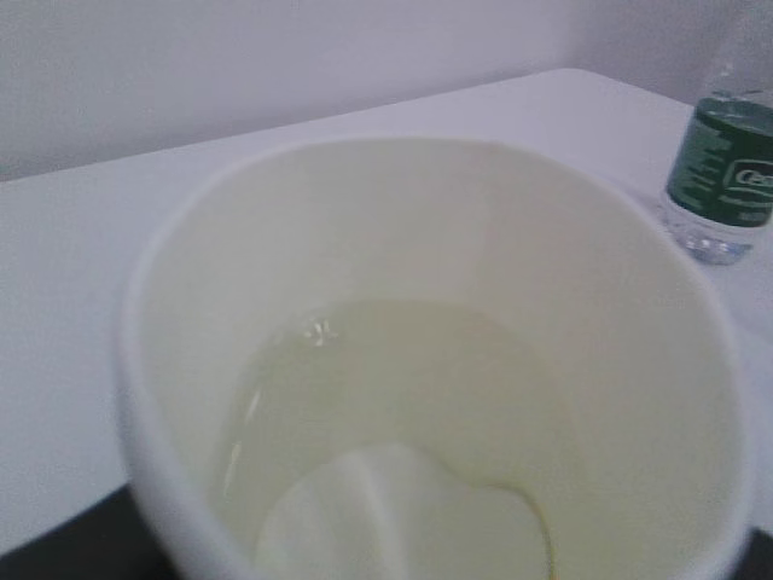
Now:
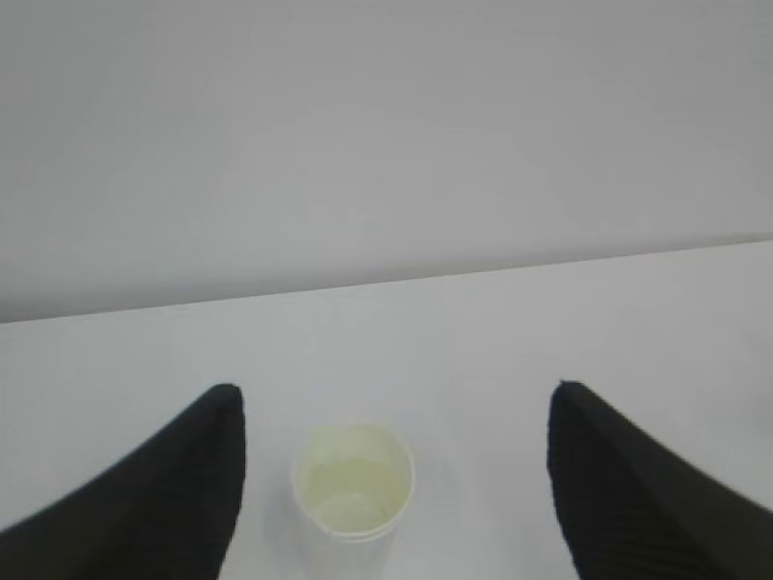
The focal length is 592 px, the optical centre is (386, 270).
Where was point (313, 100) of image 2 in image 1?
out of view
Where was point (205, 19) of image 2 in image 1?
out of view
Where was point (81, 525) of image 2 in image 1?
on the gripper
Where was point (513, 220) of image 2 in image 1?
[206, 59]
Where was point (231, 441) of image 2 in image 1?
on the gripper
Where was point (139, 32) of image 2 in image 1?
out of view
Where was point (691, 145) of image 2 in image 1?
out of view
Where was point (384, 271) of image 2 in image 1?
[11, 166]
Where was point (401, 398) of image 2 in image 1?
[1, 329]
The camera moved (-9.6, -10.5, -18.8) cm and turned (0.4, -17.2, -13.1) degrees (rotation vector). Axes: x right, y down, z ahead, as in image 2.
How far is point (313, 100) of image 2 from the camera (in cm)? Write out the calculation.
Same point in image 1: out of view, so can't triangulate
Depth by eye ≈ 48.4 cm
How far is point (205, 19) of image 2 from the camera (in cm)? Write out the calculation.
Same point in image 1: out of view, so can't triangulate
Depth by eye ≈ 42.3 cm
